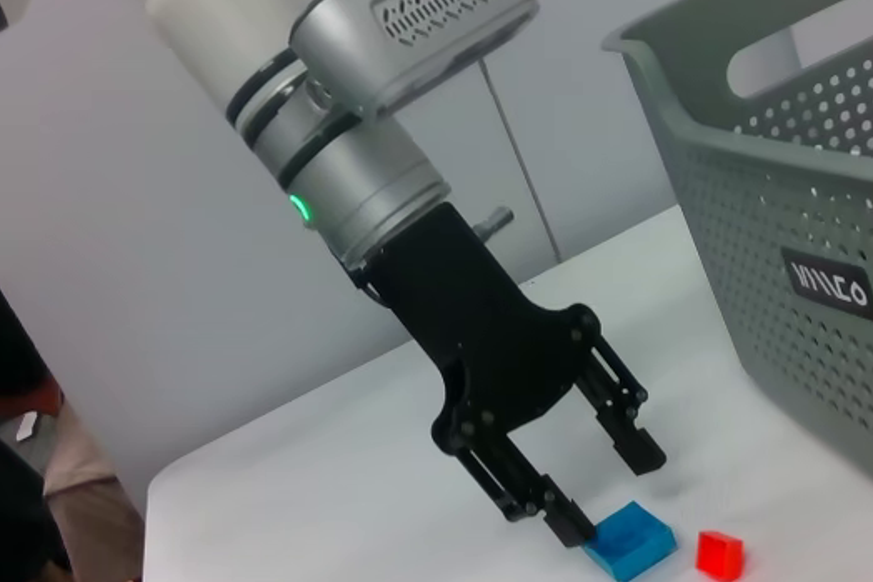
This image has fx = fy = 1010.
<question>Which object is smaller, the blue block seen at 633,541 or the small red block seen at 722,552, in terms of real physical size?</question>
<answer>The small red block.</answer>
<question>Must the small red block seen at 722,552 go left or right to be in the horizontal centre of the picture?</question>
<answer>Left.</answer>
